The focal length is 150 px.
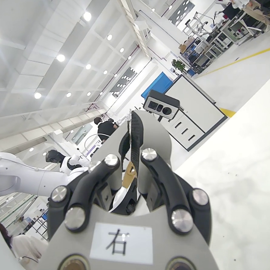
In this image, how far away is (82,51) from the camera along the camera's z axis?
4.019m

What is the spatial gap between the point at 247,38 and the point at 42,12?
550.3cm

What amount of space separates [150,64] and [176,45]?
1.337m

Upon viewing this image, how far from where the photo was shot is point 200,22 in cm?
508.2

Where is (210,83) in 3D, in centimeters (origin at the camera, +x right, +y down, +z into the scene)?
(218.8, -148.1, 408.9)

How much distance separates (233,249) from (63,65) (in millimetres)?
4759

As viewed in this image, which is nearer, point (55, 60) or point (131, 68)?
point (55, 60)

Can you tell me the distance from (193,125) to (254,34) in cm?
374.1

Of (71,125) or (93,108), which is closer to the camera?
(71,125)

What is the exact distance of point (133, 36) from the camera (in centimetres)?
572.0

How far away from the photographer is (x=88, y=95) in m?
6.267

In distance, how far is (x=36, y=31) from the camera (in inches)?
100.52

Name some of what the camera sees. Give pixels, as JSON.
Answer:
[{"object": "key", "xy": [128, 177]}]

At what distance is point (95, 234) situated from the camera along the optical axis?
6.1 cm

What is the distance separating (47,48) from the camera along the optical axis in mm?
2946

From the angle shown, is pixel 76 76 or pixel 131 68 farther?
pixel 131 68

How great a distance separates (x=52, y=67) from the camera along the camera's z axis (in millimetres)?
3600

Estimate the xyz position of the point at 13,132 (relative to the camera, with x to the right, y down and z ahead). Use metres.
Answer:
(-3.880, -0.060, 4.240)
